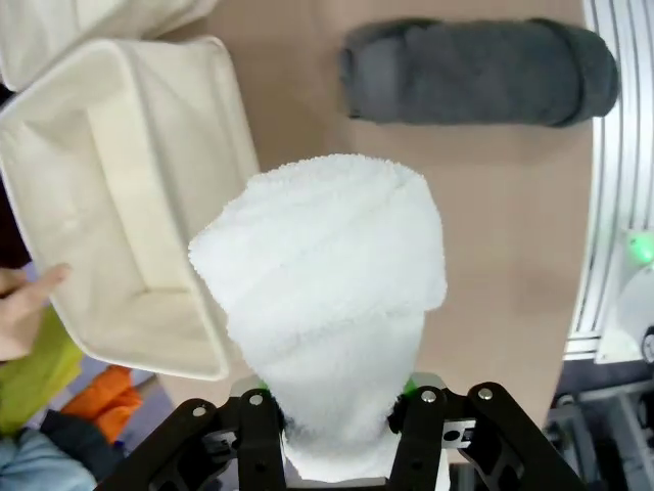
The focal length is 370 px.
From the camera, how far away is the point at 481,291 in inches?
13.56

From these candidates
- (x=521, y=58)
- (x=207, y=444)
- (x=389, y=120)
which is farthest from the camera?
(x=389, y=120)

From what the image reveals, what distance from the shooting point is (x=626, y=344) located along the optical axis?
17.02 inches

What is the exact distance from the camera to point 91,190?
1.227 feet

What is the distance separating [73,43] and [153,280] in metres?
0.32

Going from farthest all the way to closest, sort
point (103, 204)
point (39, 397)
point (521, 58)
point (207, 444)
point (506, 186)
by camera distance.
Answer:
point (39, 397) → point (103, 204) → point (506, 186) → point (521, 58) → point (207, 444)

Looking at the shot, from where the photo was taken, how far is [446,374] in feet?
1.32

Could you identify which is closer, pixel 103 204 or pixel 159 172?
pixel 159 172

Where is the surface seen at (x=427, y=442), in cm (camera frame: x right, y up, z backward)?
(2.7, -5.0, -8.5)

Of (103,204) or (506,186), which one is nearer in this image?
(506,186)

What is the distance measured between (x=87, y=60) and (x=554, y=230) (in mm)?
412

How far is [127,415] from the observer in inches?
56.37

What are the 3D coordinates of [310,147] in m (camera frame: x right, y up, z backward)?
(-0.013, 0.093, -0.325)

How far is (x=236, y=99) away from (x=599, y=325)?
599mm

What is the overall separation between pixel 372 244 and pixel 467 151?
0.776 feet

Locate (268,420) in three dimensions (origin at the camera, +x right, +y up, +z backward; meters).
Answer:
(-0.016, -0.048, -0.097)

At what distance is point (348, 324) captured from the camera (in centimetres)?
9.9

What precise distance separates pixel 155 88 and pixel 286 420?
0.712 ft

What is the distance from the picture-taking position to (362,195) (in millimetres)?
100

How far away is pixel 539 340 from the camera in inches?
13.80

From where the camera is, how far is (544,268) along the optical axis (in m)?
0.32

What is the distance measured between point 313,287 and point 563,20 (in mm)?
305

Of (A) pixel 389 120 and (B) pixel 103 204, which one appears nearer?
(A) pixel 389 120
